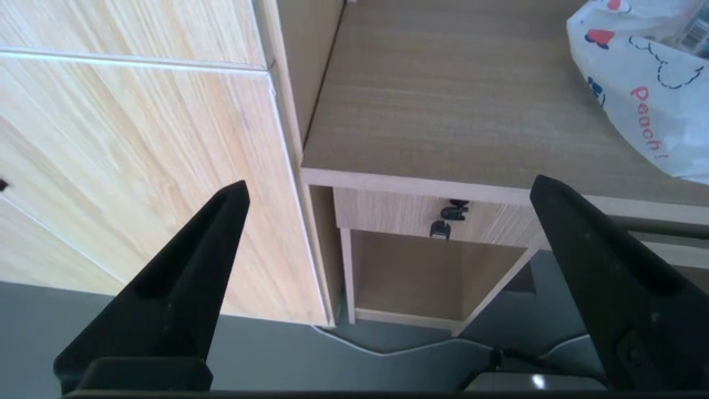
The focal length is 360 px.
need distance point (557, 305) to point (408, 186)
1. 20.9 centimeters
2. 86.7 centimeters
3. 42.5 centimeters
2
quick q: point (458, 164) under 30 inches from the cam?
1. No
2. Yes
2
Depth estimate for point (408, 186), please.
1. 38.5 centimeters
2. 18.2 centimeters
1
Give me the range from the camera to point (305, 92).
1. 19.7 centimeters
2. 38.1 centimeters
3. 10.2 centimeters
2
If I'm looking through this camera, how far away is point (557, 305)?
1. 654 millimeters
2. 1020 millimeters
2
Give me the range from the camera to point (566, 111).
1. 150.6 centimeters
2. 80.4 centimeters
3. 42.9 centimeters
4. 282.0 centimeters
3
